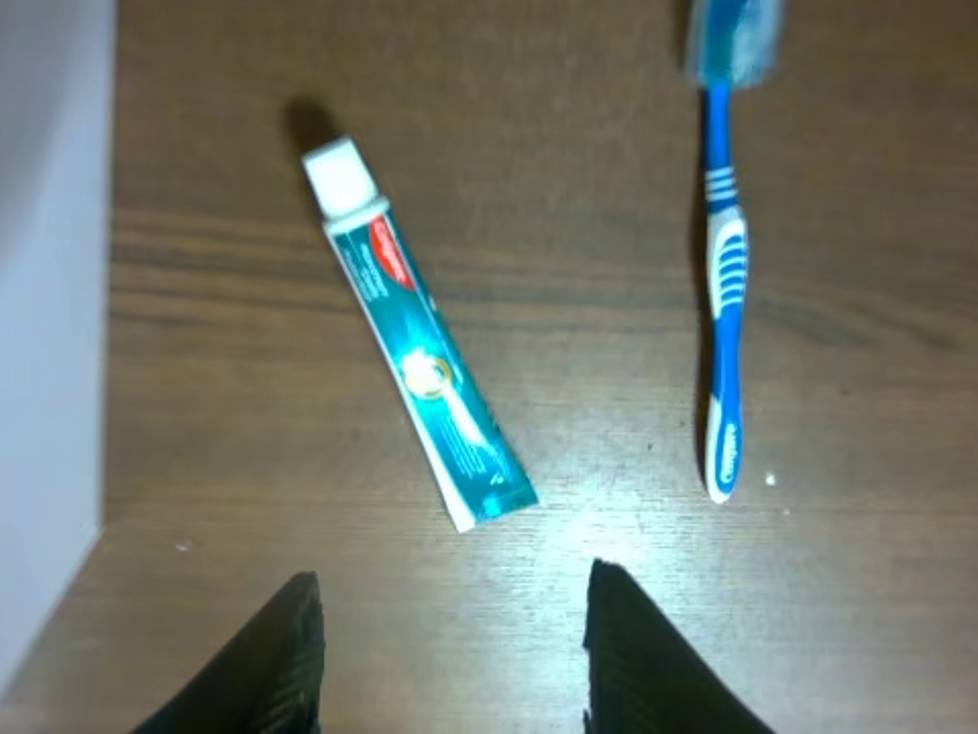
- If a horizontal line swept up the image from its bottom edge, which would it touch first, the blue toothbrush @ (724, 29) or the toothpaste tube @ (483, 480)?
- The toothpaste tube.
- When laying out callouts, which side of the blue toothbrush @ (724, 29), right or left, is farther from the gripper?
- Right.
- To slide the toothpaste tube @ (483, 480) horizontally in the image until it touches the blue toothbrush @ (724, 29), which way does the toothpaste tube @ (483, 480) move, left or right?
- Right.
